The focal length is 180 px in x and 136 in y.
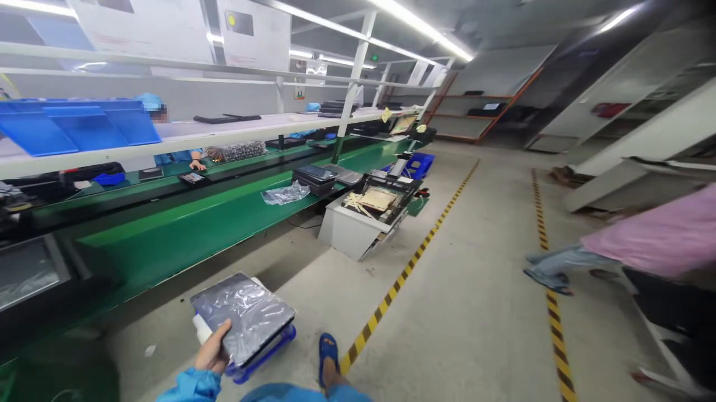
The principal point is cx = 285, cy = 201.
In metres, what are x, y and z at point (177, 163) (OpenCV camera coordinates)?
(-1.077, -0.506, 1.770)

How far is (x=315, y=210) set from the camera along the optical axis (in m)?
1.875

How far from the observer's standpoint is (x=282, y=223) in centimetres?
165.6

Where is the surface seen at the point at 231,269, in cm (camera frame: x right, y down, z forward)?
(-38.0, 64.0, 125.3)

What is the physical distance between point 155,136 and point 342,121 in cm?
118.9

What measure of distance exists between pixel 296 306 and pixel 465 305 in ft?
3.865

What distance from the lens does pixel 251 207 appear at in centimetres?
97.3

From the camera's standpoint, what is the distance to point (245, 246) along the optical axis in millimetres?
1318

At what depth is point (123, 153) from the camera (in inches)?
23.92

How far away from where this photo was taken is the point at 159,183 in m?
1.262

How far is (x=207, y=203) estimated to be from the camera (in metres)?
1.001

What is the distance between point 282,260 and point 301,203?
0.693 m

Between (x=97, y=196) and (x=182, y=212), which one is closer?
(x=182, y=212)

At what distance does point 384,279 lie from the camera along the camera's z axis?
4.478 feet

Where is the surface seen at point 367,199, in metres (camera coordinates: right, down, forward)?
(0.556, -0.016, 1.189)

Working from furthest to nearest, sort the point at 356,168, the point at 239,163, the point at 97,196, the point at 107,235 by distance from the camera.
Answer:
1. the point at 356,168
2. the point at 239,163
3. the point at 97,196
4. the point at 107,235

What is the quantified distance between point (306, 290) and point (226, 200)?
98.0 centimetres

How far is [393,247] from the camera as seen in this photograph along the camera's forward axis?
5.329ft

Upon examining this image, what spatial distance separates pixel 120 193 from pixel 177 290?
0.907 metres

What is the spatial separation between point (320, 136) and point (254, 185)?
1775 millimetres

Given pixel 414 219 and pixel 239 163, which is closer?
pixel 239 163

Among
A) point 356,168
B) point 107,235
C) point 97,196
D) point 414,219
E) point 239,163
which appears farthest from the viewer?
point 414,219

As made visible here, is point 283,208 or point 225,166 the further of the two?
point 225,166
